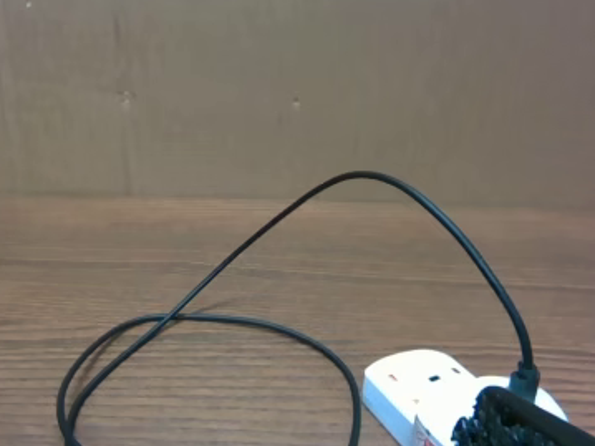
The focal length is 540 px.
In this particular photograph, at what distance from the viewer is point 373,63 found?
0.577 metres

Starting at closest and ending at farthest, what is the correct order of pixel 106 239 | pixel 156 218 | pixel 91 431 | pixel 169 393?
pixel 91 431, pixel 169 393, pixel 106 239, pixel 156 218

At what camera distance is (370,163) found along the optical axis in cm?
62.3

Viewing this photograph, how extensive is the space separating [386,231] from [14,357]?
372 mm

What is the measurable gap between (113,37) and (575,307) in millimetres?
503

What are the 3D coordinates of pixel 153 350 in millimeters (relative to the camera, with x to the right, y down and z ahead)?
(-105, 93, 381)

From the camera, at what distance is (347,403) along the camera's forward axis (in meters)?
0.352

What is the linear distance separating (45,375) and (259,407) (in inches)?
5.85

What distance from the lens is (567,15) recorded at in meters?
0.564

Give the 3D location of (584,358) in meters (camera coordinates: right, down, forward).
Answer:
(0.197, 0.095, 0.410)

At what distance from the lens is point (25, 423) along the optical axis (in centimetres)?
31.2

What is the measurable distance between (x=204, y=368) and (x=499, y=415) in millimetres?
303

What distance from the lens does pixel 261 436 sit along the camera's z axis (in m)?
0.321

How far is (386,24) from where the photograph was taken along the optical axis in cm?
56.1

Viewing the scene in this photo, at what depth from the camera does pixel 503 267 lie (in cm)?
51.9

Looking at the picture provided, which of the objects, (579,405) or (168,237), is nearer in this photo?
(579,405)

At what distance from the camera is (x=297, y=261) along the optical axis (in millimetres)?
510

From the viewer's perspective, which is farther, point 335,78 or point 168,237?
point 335,78

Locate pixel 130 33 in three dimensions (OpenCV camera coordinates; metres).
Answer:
(-0.179, -0.203, 0.553)

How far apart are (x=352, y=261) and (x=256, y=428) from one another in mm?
222

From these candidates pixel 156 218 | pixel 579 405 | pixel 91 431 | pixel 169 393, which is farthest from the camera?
pixel 156 218

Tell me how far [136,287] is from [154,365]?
10.4cm
